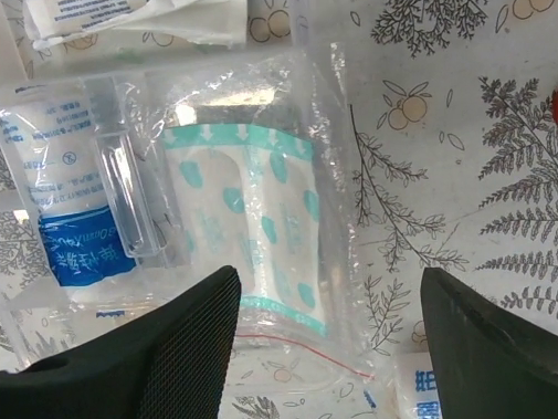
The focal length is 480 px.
**Question:** Please compare point (534, 272) and point (455, 405) and say which is nearer to the camera.
**Answer:** Point (455, 405).

**Question:** Compute the depth of point (16, 265) in camera coordinates.
**Answer:** 246 millimeters.

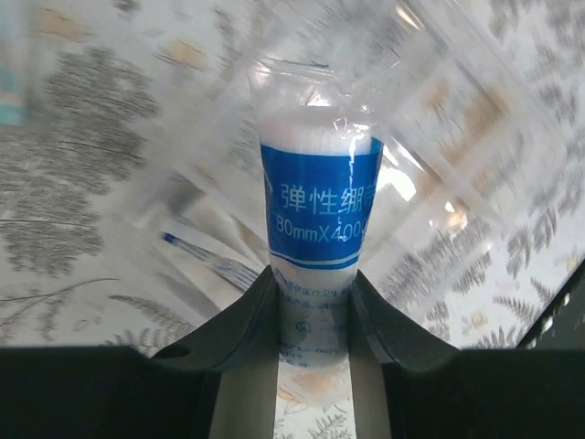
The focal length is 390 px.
**Question:** Please compare point (322, 328) and point (338, 166) and say which is nearer to the camera.
**Answer:** Point (338, 166).

**Question:** Compute the depth of point (345, 324) in camera coordinates.
**Answer:** 125 millimeters.

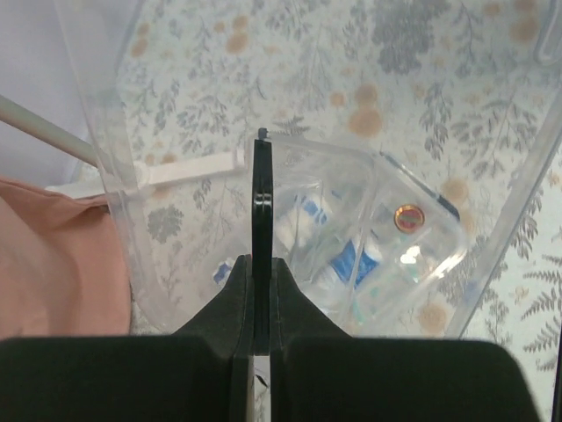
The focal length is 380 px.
**Question:** Please compare point (203, 322) and point (504, 40) and say which is nearer to the camera.
**Answer:** Point (203, 322).

**Question:** Compute the depth of point (102, 191) in camera coordinates.
**Answer:** 584 millimeters.

